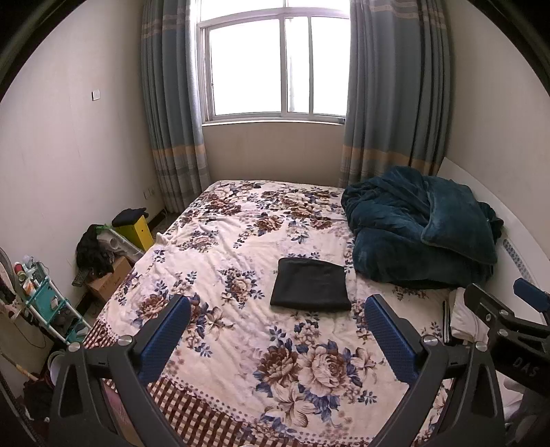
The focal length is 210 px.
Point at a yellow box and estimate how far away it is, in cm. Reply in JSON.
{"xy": [136, 234], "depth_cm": 153.0}
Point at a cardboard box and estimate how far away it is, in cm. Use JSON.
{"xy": [107, 280], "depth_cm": 115.1}
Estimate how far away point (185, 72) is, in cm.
139.4
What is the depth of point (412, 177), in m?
1.07
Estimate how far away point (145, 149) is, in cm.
179.8
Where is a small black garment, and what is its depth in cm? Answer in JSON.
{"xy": [311, 285], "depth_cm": 84.8}
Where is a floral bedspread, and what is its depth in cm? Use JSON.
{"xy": [241, 248], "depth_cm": 106.3}
